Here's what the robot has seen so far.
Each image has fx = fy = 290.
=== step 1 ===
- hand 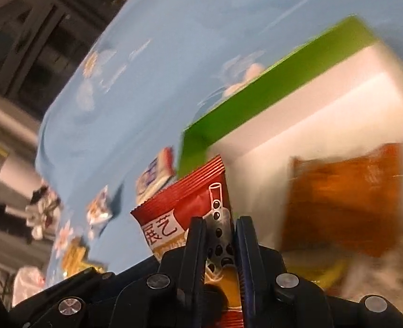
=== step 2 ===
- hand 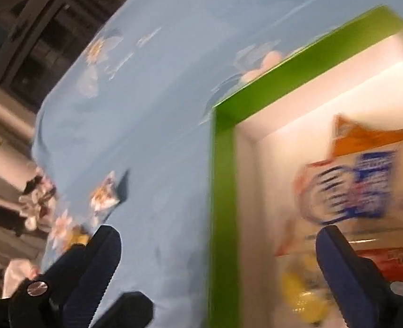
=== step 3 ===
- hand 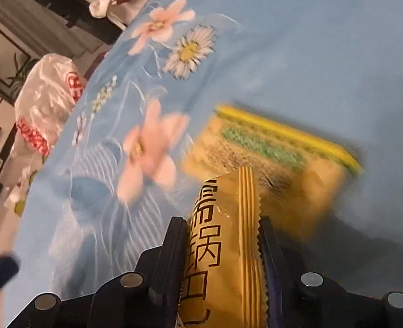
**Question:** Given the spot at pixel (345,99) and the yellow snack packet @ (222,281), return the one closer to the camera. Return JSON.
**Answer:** {"result": "yellow snack packet @ (222,281)"}

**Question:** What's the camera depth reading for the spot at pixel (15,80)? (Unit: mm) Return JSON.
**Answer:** {"result_mm": 1803}

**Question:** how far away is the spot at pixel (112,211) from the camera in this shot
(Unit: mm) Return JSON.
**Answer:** {"result_mm": 235}

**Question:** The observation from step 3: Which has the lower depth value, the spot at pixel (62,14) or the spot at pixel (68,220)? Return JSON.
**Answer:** {"result": "spot at pixel (68,220)"}

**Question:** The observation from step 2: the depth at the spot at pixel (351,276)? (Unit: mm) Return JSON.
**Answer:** {"result_mm": 75}

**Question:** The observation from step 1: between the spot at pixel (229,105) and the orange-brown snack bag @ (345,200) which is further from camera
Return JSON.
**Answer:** {"result": "spot at pixel (229,105)"}

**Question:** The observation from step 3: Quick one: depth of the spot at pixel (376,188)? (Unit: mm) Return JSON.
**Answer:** {"result_mm": 133}

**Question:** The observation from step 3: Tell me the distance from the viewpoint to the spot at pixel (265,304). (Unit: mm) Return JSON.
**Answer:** {"result_mm": 84}

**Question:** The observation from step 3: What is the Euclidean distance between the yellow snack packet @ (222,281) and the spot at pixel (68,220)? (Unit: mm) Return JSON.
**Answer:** {"result_mm": 223}

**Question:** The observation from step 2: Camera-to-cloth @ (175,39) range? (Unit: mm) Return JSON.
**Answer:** {"result_mm": 558}

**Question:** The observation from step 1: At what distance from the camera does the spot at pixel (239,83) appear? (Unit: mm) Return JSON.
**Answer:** {"result_mm": 403}

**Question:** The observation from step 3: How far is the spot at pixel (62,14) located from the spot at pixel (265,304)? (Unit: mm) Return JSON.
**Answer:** {"result_mm": 1304}

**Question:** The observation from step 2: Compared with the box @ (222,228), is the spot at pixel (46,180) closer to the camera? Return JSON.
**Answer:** {"result": false}

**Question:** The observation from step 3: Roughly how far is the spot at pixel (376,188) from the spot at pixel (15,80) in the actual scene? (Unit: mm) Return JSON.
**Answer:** {"result_mm": 2329}

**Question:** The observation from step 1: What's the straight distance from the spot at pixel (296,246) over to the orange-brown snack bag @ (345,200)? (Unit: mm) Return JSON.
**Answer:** {"result_mm": 47}

